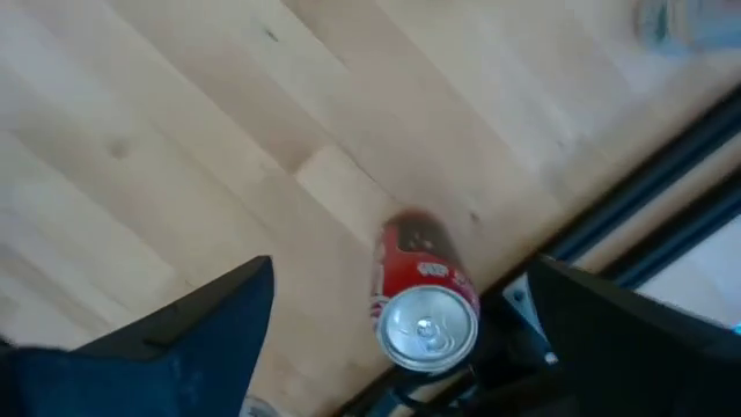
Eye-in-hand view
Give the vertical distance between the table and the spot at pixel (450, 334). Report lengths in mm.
124
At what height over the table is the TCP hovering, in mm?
201
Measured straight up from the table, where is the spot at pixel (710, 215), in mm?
17
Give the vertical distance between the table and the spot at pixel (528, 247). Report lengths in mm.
0
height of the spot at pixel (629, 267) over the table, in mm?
16
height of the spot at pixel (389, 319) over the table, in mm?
123
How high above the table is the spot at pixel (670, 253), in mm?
18
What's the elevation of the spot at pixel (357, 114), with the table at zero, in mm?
0
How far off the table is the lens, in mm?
300
